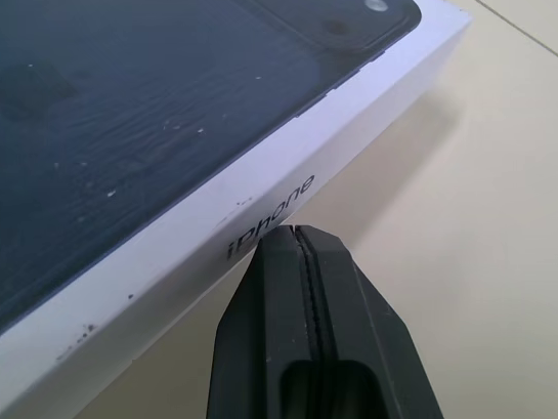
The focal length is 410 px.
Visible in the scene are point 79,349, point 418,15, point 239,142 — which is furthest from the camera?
point 418,15

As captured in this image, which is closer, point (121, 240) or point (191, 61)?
point (121, 240)

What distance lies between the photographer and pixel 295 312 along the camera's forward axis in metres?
0.064

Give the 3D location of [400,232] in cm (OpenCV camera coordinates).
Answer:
(4.3, 0.8, 14.5)

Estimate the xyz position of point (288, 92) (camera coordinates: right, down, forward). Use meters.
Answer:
(0.002, -0.026, 0.092)

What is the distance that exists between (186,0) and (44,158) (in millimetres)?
58

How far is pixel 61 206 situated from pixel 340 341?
51 mm

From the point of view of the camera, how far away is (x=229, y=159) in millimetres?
79

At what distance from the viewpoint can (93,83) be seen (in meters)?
0.083

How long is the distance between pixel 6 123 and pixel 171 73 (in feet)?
0.113

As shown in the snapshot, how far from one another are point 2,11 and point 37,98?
0.097ft

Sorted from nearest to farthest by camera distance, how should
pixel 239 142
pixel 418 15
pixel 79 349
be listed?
pixel 79 349 < pixel 239 142 < pixel 418 15

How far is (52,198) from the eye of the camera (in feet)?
0.224

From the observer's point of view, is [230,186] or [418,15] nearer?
[230,186]

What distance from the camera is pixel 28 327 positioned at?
0.058m

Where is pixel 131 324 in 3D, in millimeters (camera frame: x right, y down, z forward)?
(-25, 20, 68)

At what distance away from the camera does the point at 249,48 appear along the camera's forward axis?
97 millimetres

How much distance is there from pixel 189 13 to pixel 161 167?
4.8 cm

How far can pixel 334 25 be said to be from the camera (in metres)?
0.109

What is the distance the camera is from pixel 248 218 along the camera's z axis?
7.9cm

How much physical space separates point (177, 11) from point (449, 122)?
12.5 centimetres

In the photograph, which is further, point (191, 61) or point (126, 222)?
point (191, 61)

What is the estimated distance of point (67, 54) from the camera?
0.282 ft
